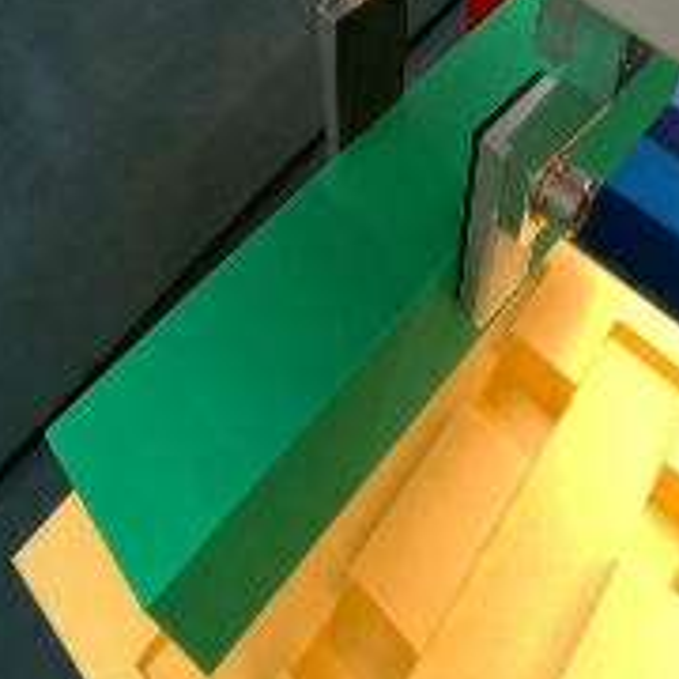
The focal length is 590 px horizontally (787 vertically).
Input: The spot at pixel <228, 511> or the spot at pixel <409, 262>: which one is farther away from the camera?
Output: spot at pixel <409, 262>
Input: Can you tell how far the spot at pixel <431, 533> is from the camera (centimeters)? Digits only.
Output: 21.6
Input: Please determine whether the spot at pixel <465, 658> is closer to the camera than the spot at pixel <646, 160>.
Output: Yes.
Input: Which is nearest the camera out of the spot at pixel <367, 646> and the spot at pixel <247, 586>?
Output: spot at pixel <247, 586>
